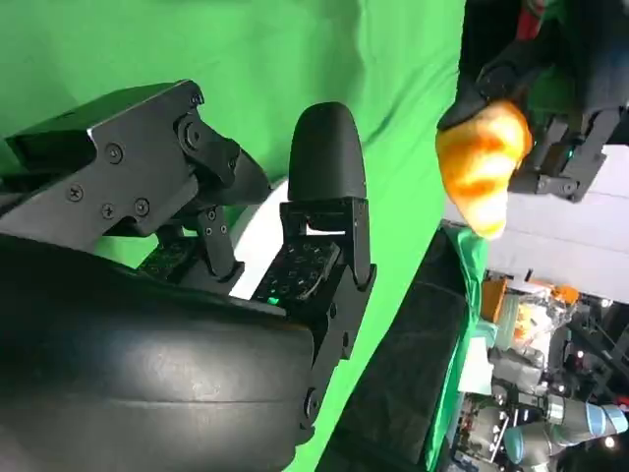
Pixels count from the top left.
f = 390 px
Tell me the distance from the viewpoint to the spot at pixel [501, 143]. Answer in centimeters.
24.4 centimeters

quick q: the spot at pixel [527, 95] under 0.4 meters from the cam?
yes

